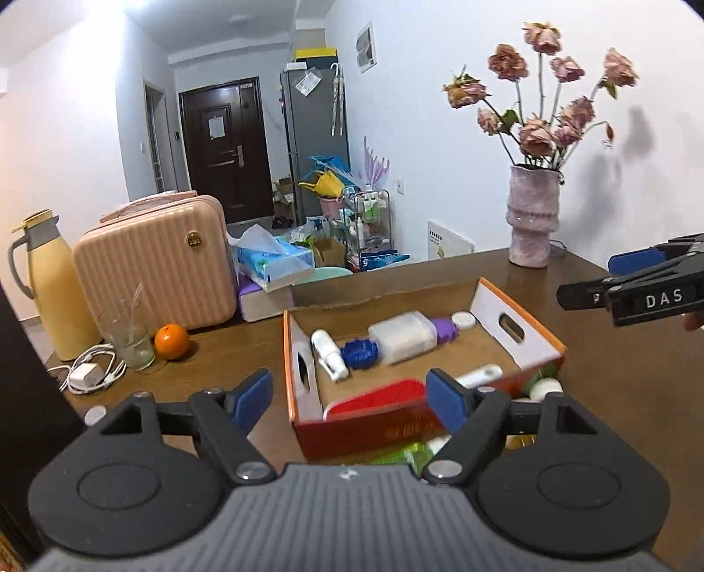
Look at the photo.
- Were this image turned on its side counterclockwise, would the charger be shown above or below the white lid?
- Below
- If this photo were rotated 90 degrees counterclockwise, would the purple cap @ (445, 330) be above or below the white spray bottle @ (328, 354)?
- Above
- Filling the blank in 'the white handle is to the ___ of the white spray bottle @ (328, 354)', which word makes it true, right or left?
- Right
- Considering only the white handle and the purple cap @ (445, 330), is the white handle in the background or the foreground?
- The foreground
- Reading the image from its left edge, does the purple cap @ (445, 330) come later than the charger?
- Yes
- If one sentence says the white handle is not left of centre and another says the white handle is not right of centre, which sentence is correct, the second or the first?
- The first
